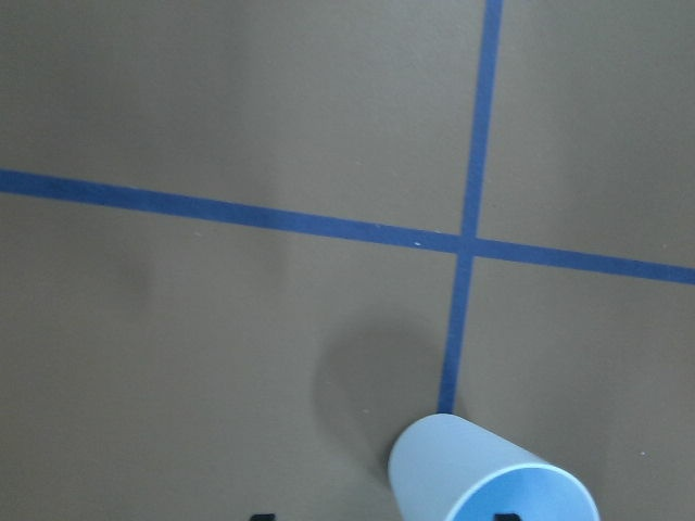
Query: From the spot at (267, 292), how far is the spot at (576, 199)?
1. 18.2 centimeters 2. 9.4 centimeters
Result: 1
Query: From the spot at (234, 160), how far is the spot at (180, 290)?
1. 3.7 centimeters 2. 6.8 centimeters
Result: 2
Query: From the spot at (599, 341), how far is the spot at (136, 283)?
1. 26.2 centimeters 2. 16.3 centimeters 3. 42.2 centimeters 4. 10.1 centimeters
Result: 1
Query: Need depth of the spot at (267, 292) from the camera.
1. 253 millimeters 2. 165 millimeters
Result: 1
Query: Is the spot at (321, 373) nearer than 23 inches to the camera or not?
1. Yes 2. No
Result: 1
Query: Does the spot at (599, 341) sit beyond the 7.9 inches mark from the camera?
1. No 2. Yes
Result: 2
